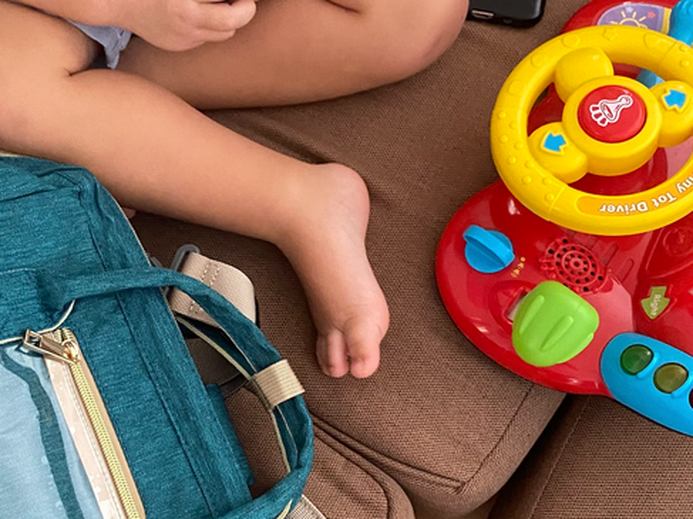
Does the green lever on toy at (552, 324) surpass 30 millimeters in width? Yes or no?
Yes
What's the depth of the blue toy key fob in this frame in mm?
It's about 877 millimeters away.
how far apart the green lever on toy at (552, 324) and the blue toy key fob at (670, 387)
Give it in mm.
Around 75 millimeters.
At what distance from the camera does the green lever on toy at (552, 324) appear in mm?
Depth: 886 millimeters.
